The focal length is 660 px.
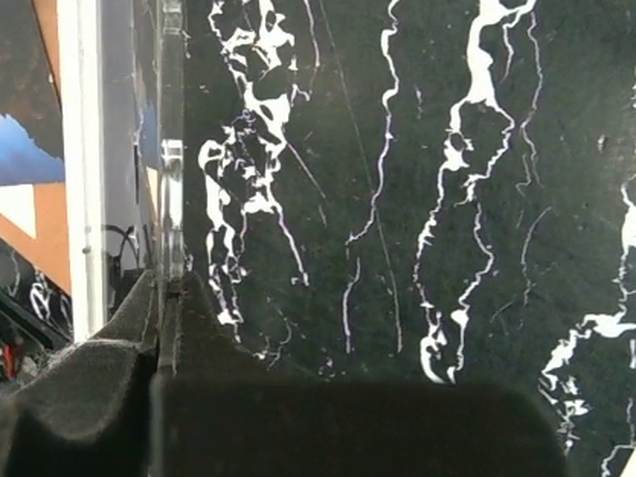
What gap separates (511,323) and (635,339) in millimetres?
43

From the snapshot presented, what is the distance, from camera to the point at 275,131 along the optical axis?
31.7 cm

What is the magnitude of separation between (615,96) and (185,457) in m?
0.226

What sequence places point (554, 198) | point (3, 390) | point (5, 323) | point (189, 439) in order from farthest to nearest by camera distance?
point (3, 390)
point (5, 323)
point (554, 198)
point (189, 439)

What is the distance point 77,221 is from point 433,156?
23.8 centimetres

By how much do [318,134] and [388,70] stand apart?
0.047 m

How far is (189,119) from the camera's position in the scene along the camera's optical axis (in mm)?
347

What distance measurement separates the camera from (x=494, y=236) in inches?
10.73

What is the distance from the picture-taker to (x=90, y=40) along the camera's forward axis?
13.55 inches

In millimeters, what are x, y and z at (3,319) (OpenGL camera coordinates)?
(-295, -77, -586)

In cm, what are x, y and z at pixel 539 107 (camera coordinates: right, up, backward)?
(7.5, 4.6, -24.5)

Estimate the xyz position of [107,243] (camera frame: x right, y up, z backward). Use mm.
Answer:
(-137, -3, -414)

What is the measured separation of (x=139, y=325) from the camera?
10.4 centimetres

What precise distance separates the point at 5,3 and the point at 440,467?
0.460 metres

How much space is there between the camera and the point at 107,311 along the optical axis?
441 millimetres

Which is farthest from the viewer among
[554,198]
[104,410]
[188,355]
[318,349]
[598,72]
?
[318,349]

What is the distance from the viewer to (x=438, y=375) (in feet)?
1.026

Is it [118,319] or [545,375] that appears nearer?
[118,319]

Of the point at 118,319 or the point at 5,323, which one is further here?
the point at 5,323

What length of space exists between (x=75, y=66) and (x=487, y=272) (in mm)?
241

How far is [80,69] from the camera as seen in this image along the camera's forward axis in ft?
1.154

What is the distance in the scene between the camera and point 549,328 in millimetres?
274

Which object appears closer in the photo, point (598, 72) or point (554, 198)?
point (598, 72)
